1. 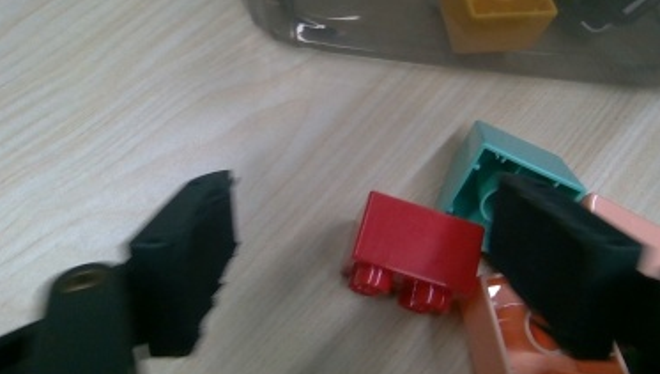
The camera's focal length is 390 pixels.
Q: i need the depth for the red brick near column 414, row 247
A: 3.9 in
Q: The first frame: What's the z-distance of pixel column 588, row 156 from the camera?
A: 5.8 in
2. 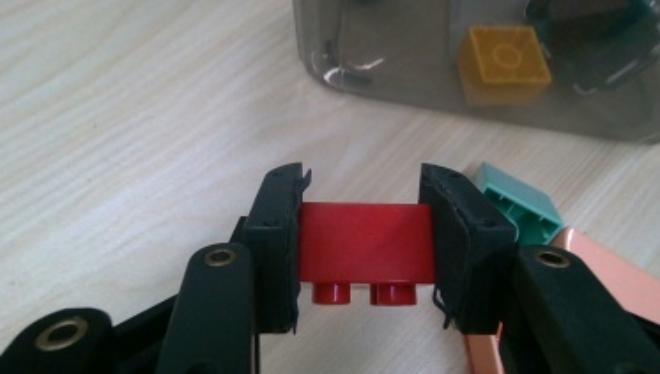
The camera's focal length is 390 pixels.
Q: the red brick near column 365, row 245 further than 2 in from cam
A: yes
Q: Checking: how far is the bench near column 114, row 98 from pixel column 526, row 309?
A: 7.5 in
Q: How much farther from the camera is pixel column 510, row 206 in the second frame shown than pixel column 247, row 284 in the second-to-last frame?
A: 1.0 in
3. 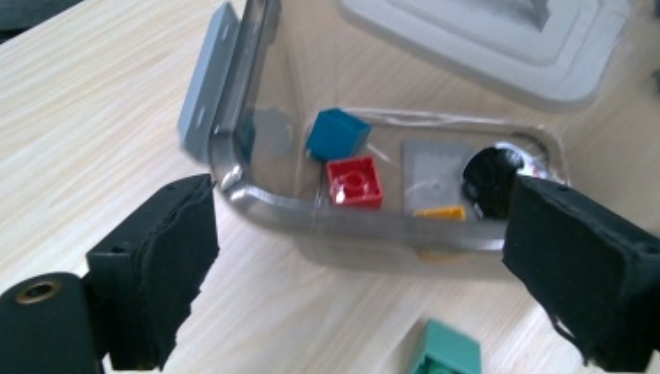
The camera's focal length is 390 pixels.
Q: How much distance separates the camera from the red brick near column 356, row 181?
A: 10.1 in
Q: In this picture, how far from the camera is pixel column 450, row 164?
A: 11.2 in
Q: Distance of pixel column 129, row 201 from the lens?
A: 10.8 in
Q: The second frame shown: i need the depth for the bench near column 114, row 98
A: 7.1 in
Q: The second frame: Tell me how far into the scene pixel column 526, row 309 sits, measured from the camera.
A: 2.6 in
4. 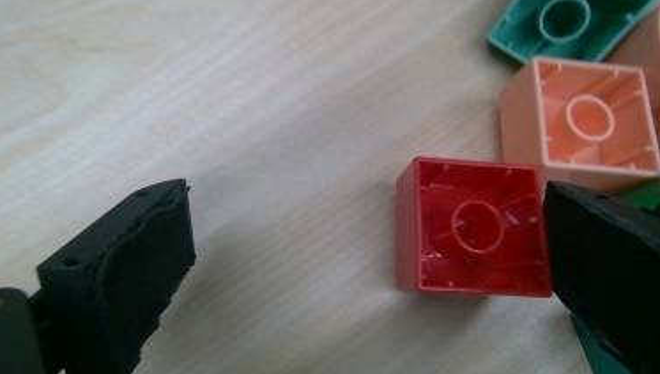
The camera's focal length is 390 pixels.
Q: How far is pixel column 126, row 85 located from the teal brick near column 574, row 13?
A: 5.5 in
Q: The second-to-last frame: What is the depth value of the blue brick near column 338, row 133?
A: 10.3 in
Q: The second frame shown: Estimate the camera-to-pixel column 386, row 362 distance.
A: 5.9 in
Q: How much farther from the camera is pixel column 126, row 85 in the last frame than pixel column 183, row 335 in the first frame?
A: 2.1 in
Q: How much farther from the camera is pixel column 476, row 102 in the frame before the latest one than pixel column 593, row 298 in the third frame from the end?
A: 9.8 in
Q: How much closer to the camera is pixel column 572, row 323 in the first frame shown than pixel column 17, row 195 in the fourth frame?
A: 1.6 in
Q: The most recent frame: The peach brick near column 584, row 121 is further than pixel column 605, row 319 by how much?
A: 1.4 in
